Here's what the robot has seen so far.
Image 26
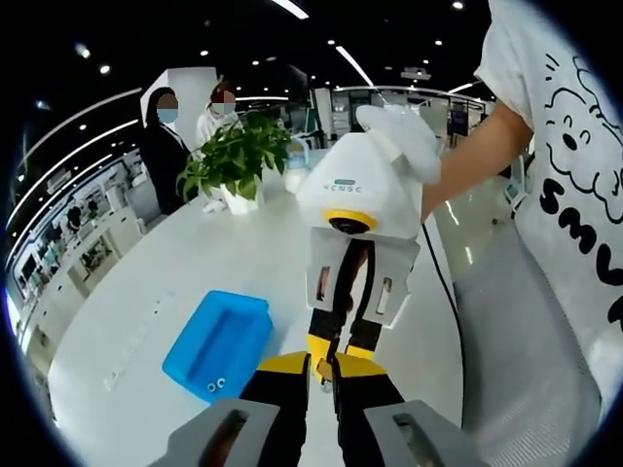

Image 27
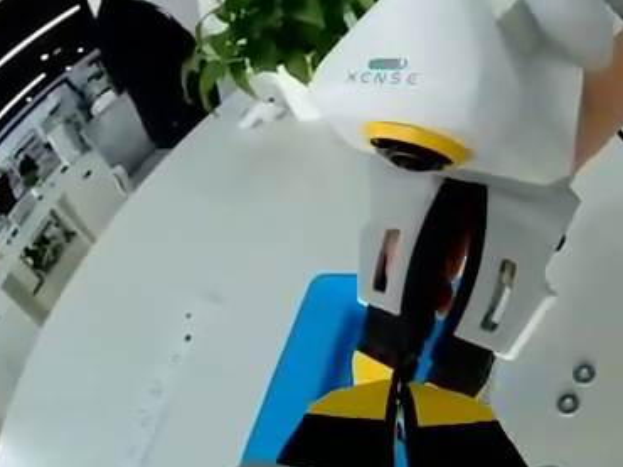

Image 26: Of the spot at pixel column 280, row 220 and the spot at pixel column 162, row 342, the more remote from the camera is the spot at pixel column 280, row 220.
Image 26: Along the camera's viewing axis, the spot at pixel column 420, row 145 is 10.0 cm out.
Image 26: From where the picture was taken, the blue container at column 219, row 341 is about 27.9 cm away.
